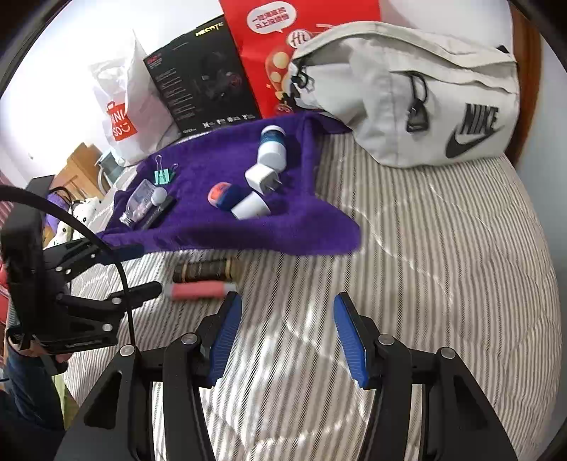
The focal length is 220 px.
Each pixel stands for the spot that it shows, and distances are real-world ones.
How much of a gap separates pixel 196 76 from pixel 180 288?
1.240 ft

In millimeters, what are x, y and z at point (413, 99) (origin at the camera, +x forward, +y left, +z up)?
(157, -125, 142)

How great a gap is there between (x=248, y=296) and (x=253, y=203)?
0.091m

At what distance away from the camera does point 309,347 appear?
0.519 ft

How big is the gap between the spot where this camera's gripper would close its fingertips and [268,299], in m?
0.064

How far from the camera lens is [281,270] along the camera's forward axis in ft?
0.661

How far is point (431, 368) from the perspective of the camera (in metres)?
0.059

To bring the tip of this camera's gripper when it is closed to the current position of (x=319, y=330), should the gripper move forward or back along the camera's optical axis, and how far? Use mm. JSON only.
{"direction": "forward", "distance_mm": 35}

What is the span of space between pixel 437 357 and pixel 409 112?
8.55 inches

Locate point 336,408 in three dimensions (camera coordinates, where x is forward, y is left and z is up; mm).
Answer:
(126, -36, -126)

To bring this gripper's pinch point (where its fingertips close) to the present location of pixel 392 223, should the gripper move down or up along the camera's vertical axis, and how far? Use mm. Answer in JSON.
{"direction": "up", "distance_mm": 54}

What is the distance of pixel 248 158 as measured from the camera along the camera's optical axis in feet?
1.001

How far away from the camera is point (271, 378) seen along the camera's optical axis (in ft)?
0.492

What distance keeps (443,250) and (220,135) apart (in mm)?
358

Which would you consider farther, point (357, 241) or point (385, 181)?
point (385, 181)

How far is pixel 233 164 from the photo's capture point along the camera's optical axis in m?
0.307

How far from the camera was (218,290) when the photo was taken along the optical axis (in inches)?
7.62

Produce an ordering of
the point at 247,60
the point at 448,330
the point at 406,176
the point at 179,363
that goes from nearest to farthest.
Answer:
the point at 179,363 → the point at 448,330 → the point at 406,176 → the point at 247,60

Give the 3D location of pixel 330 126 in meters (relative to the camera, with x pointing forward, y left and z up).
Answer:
(0.289, -0.063, 0.171)

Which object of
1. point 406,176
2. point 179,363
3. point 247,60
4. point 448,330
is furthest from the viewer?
point 247,60

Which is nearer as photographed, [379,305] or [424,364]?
[424,364]

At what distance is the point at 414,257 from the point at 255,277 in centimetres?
15.1

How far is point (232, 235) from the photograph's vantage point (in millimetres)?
206

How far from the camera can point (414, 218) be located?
198 millimetres

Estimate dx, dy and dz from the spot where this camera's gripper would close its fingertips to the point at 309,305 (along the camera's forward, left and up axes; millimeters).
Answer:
(49, -17, -18)

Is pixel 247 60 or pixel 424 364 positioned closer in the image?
pixel 424 364

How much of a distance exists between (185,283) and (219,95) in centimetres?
35.0
